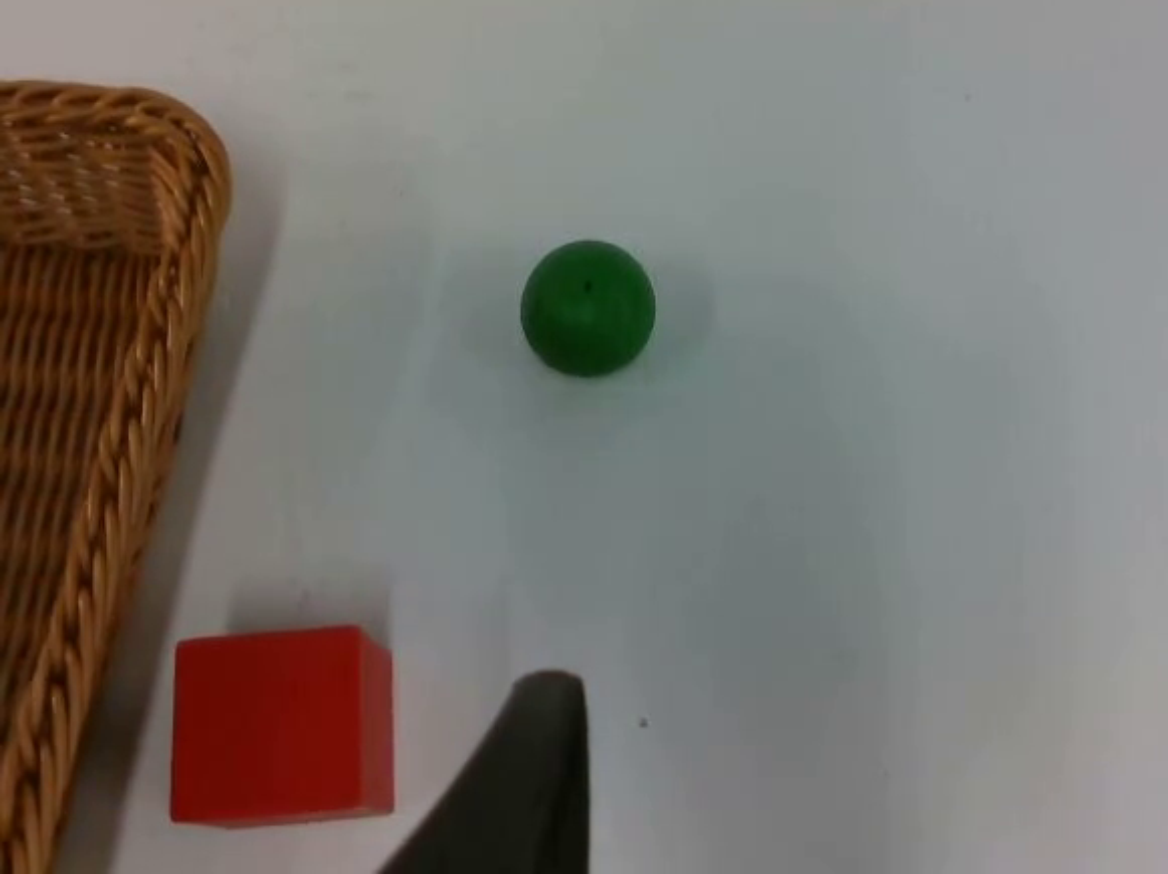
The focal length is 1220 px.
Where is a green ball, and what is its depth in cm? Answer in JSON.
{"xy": [588, 308], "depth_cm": 38.6}
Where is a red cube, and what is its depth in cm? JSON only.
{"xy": [284, 724], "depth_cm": 32.5}
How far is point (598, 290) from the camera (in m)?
0.387
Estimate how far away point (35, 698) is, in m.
0.307
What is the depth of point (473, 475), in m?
0.401
